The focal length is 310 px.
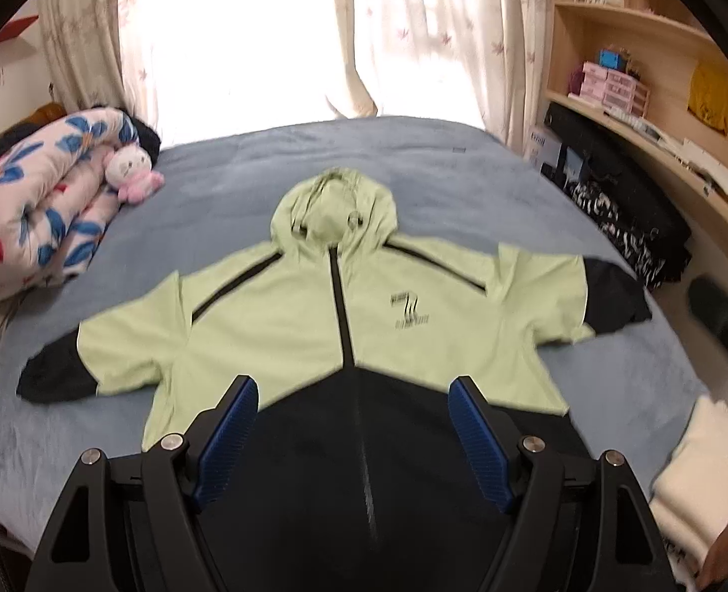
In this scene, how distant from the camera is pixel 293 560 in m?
0.213

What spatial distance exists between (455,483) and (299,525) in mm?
166

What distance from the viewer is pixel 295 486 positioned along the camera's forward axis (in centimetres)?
27.4

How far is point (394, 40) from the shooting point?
0.946 metres

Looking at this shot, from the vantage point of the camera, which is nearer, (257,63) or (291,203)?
(291,203)

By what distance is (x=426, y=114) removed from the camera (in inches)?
47.59

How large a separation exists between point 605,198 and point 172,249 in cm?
135.8

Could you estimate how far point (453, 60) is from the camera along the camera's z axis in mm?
1035

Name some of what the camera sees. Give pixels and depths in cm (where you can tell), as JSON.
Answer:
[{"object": "hood", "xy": [334, 211], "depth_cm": 59.2}, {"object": "hooded jacket", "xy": [336, 322], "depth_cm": 44.5}, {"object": "small dark logo", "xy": [409, 312], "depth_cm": 45.7}, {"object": "pink plush toy", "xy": [130, 173], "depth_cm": 68.3}, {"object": "curtained window", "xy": [251, 36]}, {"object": "rolled floral quilt", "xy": [25, 207]}]

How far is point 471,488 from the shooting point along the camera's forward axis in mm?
265

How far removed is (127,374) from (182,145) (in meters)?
1.129

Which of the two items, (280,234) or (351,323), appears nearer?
(351,323)

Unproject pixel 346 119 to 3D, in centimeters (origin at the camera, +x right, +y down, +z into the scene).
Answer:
(-6.6, -73.1, 113.4)

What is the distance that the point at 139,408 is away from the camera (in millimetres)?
327

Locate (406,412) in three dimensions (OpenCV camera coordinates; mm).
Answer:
(51, 136, 340)

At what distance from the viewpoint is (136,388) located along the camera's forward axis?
348 millimetres

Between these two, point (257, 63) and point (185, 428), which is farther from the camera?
point (257, 63)

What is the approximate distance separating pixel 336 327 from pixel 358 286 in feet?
0.290
